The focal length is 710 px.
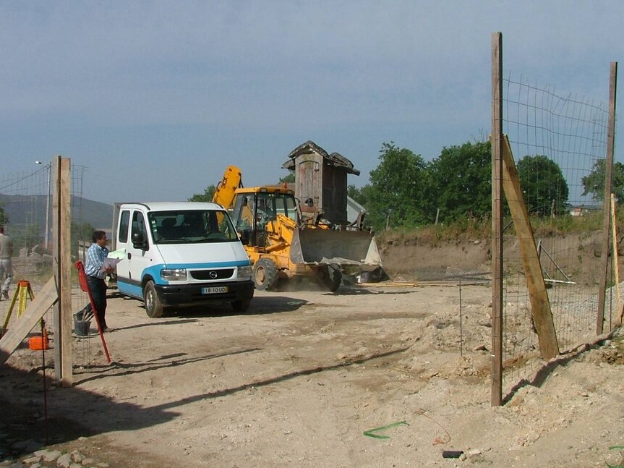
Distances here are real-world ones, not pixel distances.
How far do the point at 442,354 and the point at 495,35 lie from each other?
168 inches

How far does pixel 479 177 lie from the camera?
51.6 metres

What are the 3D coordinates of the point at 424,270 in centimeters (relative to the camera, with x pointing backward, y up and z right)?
(-2824, -147, 450)

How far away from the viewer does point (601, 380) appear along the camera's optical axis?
270 inches

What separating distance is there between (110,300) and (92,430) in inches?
411

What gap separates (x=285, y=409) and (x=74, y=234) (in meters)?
3.11

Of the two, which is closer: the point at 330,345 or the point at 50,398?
the point at 50,398

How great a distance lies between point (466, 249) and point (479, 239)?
0.65m

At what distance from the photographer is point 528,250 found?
6.91 m

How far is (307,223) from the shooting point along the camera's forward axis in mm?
20219

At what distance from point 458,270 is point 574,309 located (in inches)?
645

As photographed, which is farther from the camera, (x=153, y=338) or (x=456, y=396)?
(x=153, y=338)

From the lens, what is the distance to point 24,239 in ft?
31.1

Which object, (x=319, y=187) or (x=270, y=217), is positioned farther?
(x=319, y=187)

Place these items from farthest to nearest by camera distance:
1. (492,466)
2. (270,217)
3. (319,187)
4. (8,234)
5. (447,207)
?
(447,207), (319,187), (270,217), (8,234), (492,466)

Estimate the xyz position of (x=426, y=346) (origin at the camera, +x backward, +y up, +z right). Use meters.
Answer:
(-9.33, -1.48, 1.51)

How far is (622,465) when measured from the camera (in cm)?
466

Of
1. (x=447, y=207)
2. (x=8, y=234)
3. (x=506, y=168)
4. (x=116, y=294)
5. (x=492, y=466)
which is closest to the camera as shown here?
(x=492, y=466)

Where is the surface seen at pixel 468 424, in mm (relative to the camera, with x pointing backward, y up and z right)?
(-5865, -1574, 1299)

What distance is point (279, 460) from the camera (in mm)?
5621

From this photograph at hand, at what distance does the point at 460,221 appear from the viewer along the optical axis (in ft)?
98.4

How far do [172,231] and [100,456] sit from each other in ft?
27.8

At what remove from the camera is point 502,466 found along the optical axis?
5.01 meters
